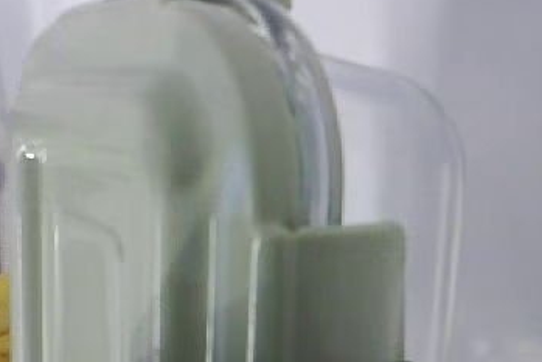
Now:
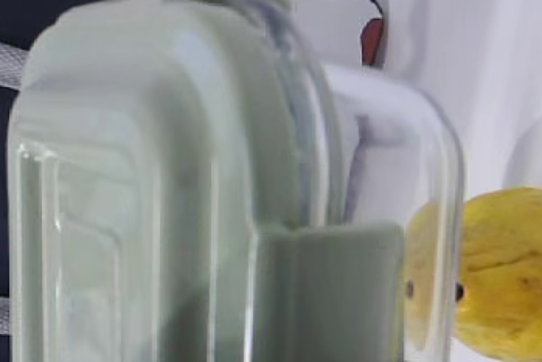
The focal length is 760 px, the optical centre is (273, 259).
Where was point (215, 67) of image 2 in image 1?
moved
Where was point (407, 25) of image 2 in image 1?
out of view
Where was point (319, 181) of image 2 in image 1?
moved
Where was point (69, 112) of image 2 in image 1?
moved
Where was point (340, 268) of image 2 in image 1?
moved
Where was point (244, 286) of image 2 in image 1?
moved
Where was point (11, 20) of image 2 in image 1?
out of view
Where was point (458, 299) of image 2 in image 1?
out of view
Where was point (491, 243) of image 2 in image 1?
out of view
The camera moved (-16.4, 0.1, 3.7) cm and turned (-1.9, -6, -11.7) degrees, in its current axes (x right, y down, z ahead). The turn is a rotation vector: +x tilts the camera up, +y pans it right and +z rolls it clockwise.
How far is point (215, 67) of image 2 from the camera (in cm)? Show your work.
Match in image 1: it moved, so can't triangulate
Depth by eye: about 10.3 cm
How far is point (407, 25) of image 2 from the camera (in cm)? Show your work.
Match in image 1: out of view, so can't triangulate
Depth by eye: about 41.7 cm
